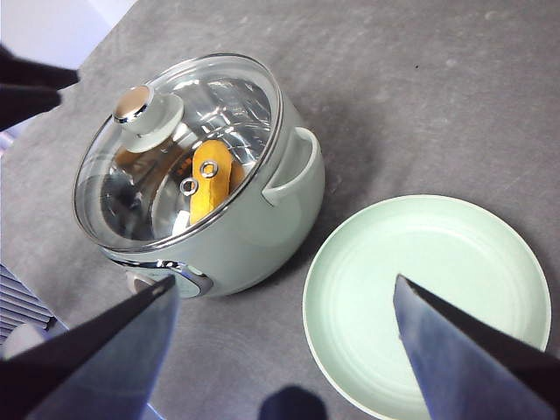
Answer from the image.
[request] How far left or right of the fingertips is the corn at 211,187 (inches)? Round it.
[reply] left: 3
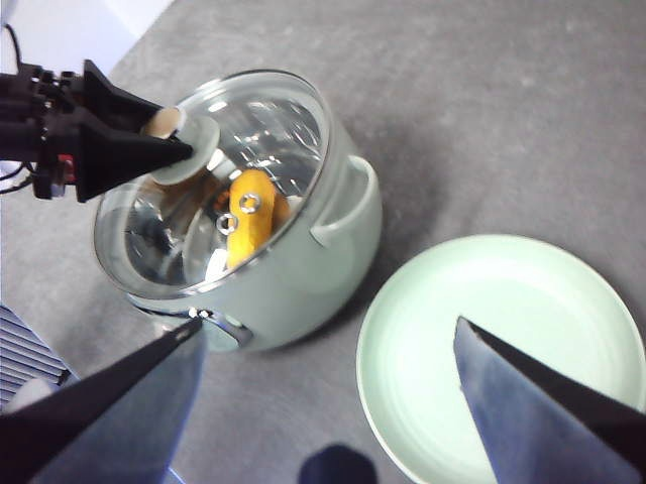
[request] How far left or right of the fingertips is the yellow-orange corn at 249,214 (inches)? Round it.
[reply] left: 3
